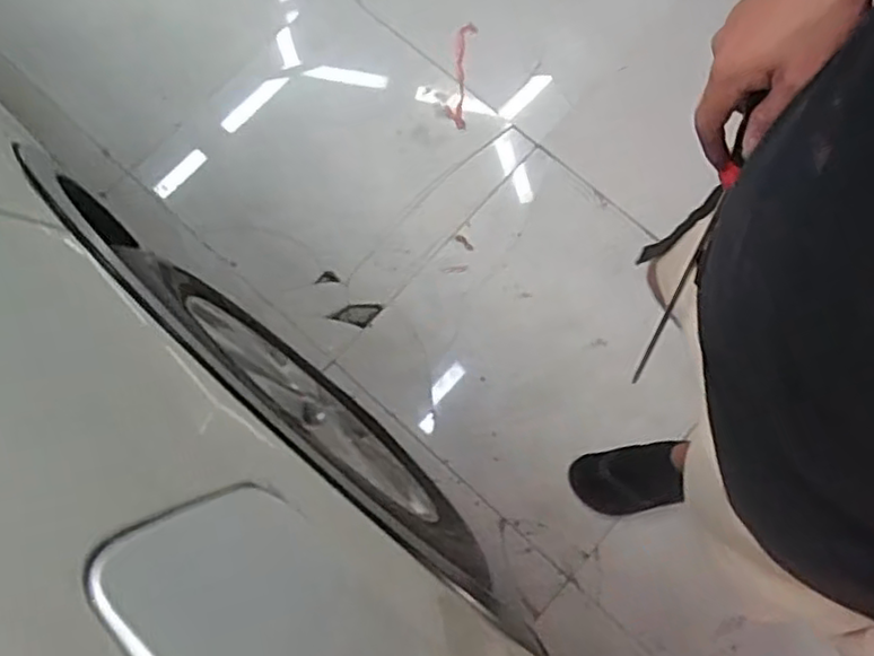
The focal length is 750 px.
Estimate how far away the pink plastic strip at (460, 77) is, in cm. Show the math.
Edges: (467, 24), (455, 128)
Physical span ~ 22.2 cm
Span in pixels = sqrt((467 - 455)**2 + (128 - 24)**2) = 105 px
Depth = focal length * physical span / span in pixels = 750 * 22.2 / 105 = 158.6 cm
